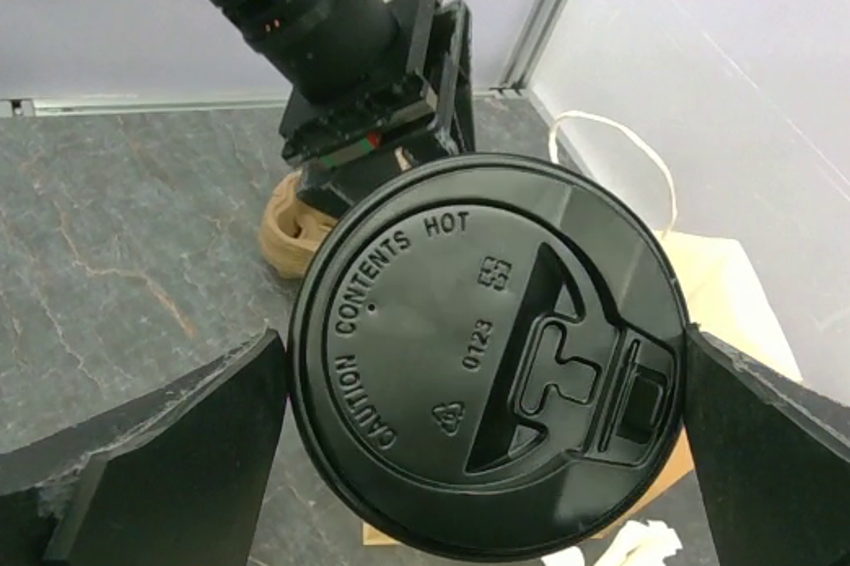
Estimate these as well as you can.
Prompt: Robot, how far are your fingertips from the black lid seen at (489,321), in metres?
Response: 0.009 metres.

